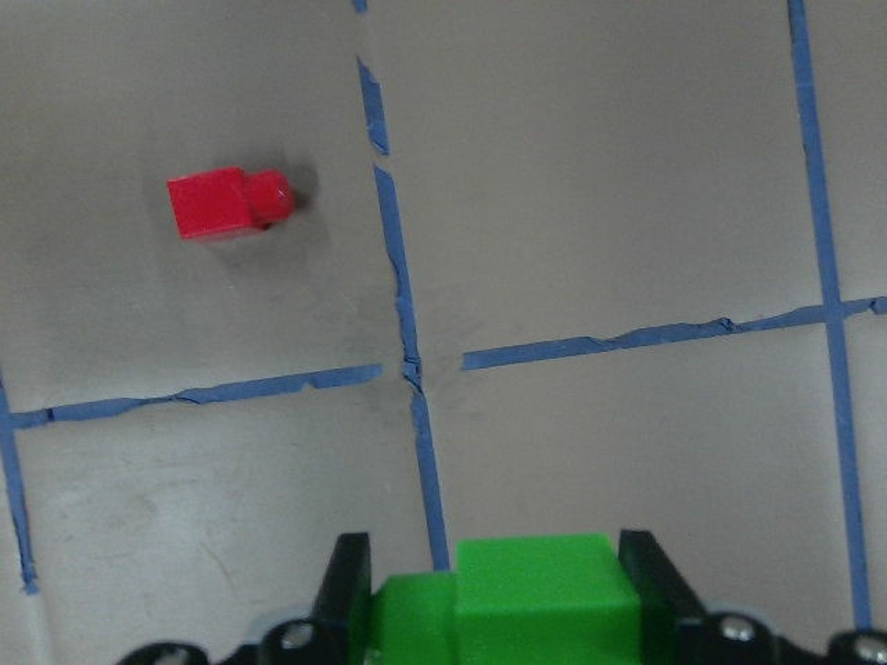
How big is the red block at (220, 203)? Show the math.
Real span: about 5.9 cm
Opposite edges: (175, 213), (291, 190)
Apparent span = sqrt((291 - 175)^2 + (213 - 190)^2) = 118 px
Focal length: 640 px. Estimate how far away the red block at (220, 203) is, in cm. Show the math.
Depth = focal length * real span / apparent span = 640 * 5.9 / 118 = 32.0 cm
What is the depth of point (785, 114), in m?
0.349
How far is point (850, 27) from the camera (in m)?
0.344
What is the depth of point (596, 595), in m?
0.133
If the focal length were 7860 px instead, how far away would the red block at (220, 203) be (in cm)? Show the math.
Depth = focal length * real span / apparent span = 7860 * 5.9 / 118 = 393.0 cm
